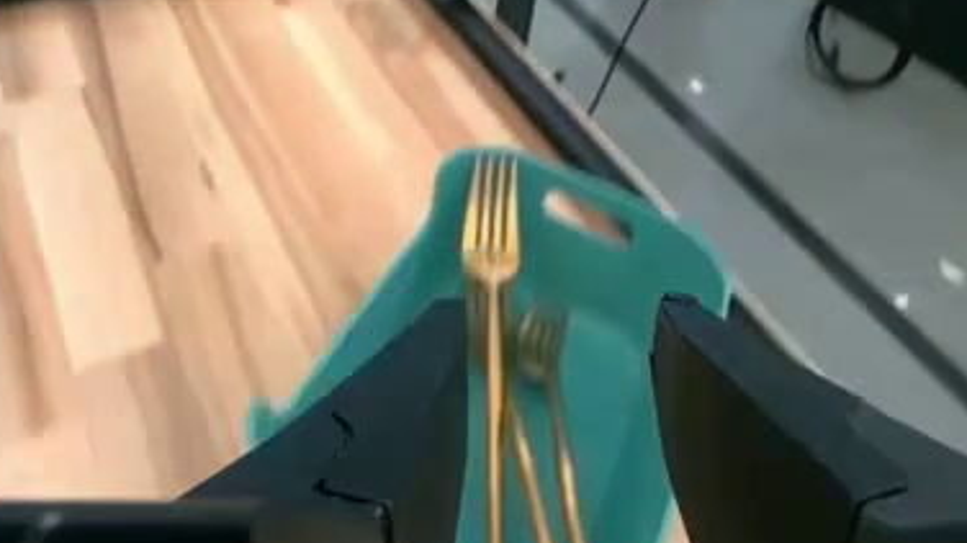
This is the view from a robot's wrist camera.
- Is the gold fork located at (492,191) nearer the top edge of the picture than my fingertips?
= Yes
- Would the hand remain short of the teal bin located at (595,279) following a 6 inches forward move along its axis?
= Yes
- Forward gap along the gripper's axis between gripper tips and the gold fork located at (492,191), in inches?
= 11.1
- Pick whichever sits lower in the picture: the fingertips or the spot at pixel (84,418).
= The spot at pixel (84,418)
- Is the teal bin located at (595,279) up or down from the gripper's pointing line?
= down
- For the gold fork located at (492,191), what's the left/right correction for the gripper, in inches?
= left: 0.4
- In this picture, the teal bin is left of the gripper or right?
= right
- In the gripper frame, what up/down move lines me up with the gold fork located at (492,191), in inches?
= down: 3.5
